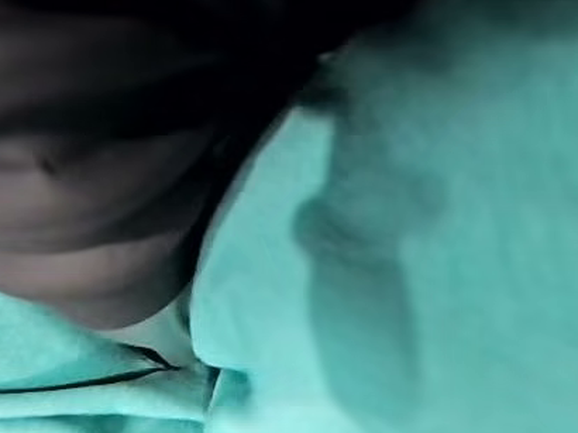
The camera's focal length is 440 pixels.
Prompt: In this photo, does the surface at (350, 89) lie less than 10cm from the point the shot was taken from?
Response: yes

Prompt: Estimate the distance between the camera and the surface at (494, 227). I need it in cm.
Response: 5.8cm

Prompt: What's the depth of the surface at (341, 385) in this frame (cm)?
Response: 6.7cm

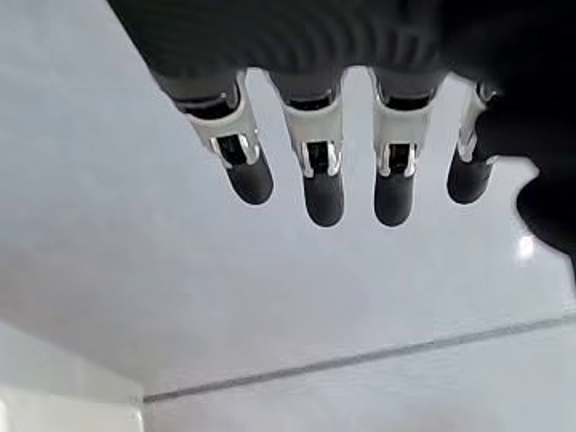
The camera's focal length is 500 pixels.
Prompt: In this photo, does the surface at (348, 301) lie less than 50cm from the point the shot was taken from?
Response: no

Prompt: Estimate the distance between the camera and the surface at (149, 360). I need it in cm.
Response: 61.5cm

Prompt: What's the depth of the surface at (333, 333) in this frame (cm)?
Response: 65.9cm

